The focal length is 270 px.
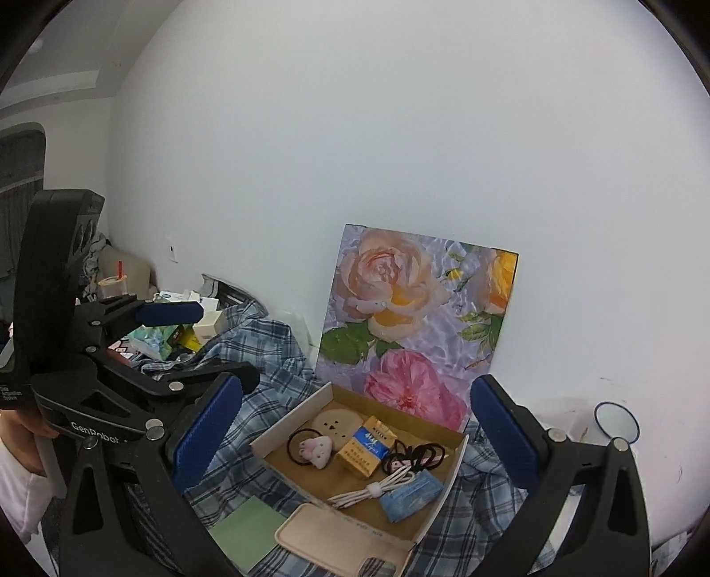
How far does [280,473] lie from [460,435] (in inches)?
9.69

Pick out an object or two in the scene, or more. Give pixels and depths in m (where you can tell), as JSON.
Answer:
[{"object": "flower picture board", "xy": [417, 329], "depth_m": 0.407}, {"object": "bunny hair tie", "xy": [316, 449]}, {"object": "beige phone case", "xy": [337, 542]}, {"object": "shallow cardboard box", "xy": [284, 428], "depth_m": 0.352}, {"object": "yellow-blue pack", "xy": [366, 446], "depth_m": 0.326}, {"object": "blue plaid shirt", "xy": [262, 351], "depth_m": 0.514}]

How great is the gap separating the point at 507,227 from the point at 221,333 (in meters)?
0.574

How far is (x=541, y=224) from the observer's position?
0.334m

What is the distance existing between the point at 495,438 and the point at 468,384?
1.032 feet

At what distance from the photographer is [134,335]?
0.428 metres

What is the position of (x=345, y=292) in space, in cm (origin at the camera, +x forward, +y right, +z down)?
(47.9, -1.6, -0.8)

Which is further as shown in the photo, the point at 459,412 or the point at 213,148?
the point at 213,148

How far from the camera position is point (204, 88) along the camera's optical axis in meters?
0.624

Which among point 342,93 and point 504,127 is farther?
point 342,93

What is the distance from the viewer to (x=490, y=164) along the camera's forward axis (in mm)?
349

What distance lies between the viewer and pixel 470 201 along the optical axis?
38.4 cm

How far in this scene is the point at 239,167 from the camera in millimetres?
617

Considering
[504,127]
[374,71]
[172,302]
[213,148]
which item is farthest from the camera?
[213,148]

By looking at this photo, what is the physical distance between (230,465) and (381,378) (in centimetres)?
27.7

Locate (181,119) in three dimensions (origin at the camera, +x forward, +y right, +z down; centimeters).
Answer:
(72.6, -66.5, -68.3)

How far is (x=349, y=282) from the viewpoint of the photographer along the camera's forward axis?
18.70 inches

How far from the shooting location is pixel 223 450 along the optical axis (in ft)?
1.069
